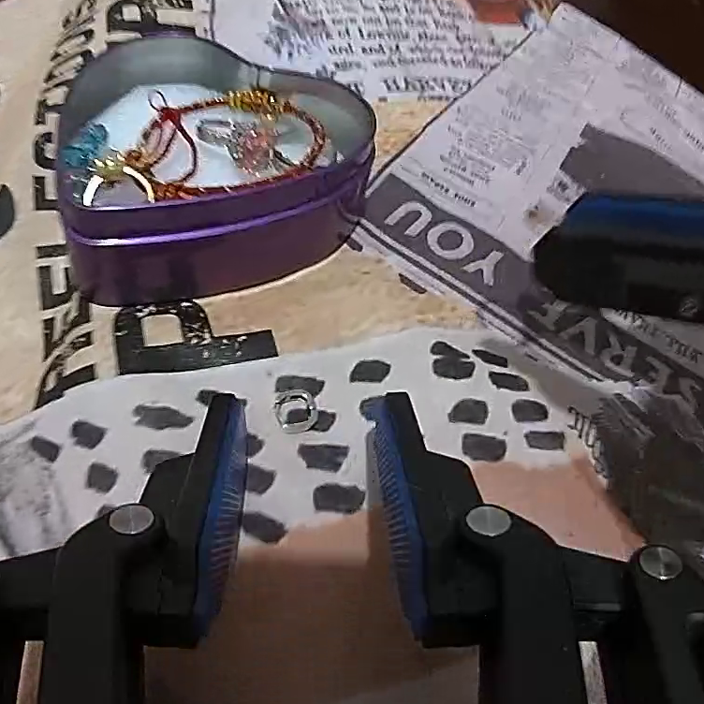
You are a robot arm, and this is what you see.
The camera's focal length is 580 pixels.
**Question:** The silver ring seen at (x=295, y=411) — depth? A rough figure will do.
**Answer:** 0.14 meters.

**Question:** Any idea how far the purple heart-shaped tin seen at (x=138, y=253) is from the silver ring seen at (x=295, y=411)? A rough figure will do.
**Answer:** 0.06 meters.

